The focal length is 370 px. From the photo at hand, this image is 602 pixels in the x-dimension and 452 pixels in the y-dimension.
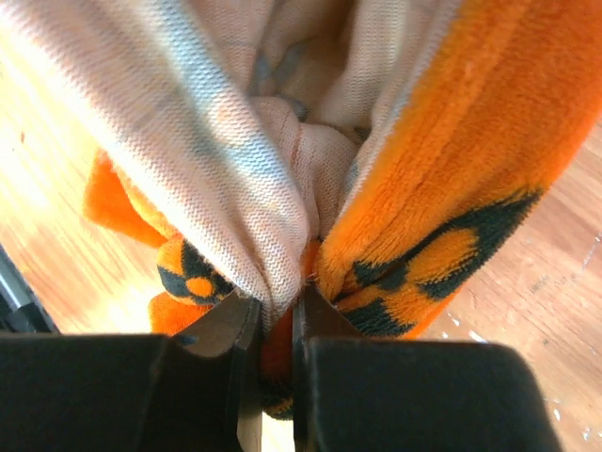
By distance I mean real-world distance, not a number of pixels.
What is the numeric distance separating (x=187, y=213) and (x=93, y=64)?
0.042 m

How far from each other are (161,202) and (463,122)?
0.083 metres

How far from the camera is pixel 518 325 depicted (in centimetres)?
14.4

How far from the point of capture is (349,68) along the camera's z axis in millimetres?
137

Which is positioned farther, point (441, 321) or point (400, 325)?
point (441, 321)

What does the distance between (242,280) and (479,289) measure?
10.2 centimetres

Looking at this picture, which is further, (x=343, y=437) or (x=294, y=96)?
(x=294, y=96)

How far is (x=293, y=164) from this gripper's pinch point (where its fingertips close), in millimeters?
46

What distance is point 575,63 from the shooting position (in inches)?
3.58

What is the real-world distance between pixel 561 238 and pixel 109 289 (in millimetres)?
249

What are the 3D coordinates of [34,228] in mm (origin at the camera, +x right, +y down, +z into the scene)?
(-196, 4, 269)

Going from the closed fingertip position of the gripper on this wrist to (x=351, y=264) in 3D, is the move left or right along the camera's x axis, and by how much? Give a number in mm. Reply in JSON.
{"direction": "right", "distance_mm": 22}

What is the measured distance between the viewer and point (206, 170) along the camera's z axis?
0.332ft

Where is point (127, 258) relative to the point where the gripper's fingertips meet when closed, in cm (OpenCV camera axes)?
(-10.2, 0.3, 8.2)

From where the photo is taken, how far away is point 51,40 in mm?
83

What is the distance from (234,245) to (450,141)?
0.213 ft

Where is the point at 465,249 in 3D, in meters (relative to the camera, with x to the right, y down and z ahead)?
(0.048, 0.007, 0.104)

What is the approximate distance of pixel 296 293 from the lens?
0.107m

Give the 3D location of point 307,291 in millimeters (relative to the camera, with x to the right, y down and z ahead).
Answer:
(3, 20, 110)

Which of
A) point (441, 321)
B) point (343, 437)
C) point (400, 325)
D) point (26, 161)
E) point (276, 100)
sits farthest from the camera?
point (26, 161)

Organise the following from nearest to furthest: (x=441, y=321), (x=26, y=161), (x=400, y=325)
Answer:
(x=400, y=325), (x=441, y=321), (x=26, y=161)

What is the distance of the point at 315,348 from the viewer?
0.034 m

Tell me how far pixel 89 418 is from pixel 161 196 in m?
0.074

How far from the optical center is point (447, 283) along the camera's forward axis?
0.107 m

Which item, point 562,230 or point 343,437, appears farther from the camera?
point 562,230

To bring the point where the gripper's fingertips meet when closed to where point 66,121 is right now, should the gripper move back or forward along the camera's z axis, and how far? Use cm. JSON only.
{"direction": "forward", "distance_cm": 9.6}

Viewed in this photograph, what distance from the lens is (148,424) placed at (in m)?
0.031
